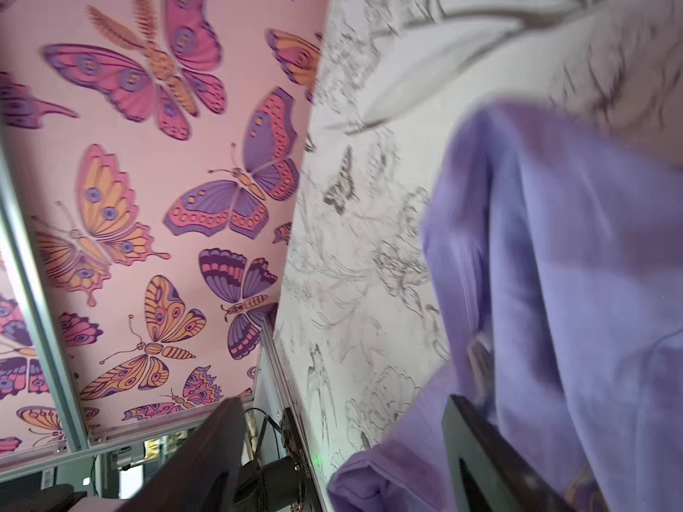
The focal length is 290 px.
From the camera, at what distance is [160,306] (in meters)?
0.563

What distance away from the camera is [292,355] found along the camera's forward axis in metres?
0.526

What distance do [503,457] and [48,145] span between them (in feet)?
1.824

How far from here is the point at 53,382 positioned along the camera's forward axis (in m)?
0.522

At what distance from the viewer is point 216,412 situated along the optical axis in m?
0.086

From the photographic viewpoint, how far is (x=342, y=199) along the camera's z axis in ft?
1.172

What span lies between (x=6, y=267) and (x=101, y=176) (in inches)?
7.43

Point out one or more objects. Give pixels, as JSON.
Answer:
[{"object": "purple cloth", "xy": [582, 288]}]

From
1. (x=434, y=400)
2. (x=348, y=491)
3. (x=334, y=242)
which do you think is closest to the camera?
(x=434, y=400)

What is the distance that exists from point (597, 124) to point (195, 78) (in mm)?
453

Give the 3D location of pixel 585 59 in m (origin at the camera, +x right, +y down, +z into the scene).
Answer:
(0.124, -0.093, 0.144)

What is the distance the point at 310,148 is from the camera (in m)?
0.431

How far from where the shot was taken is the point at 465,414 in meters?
0.084

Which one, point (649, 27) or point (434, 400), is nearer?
point (649, 27)

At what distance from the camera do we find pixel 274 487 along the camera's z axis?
1.516 feet

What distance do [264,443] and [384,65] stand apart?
0.757 metres

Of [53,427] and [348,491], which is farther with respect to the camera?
[53,427]

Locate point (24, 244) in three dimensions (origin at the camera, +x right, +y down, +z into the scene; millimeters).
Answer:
(-443, -15, 402)
